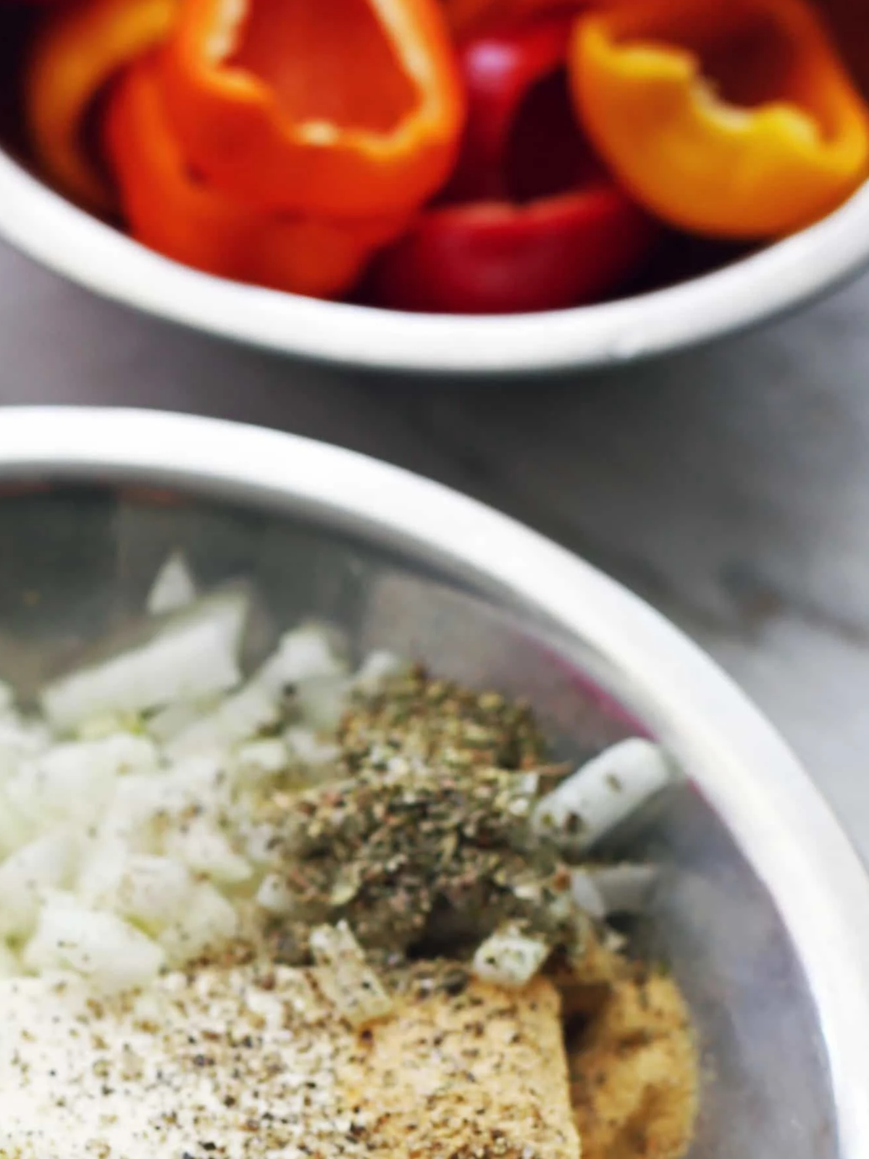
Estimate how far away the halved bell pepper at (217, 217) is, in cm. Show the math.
Opposite edges: (104, 114), (360, 276)
Physical size ~ 4.8 cm
Apparent size = sqrt((360 - 104)**2 + (276 - 114)**2) = 303 px
Focal length ~ 4180 px
Distance = focal length * physical size / apparent size = 4180 * 4.8 / 303 = 66.2 cm
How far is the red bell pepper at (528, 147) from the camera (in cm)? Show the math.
Opposite edges: (516, 25), (516, 313)
Physical size ~ 4.5 cm
Apparent size = 313 - 25 = 288 px
Distance = focal length * physical size / apparent size = 4180 * 4.5 / 288 = 65.3 cm
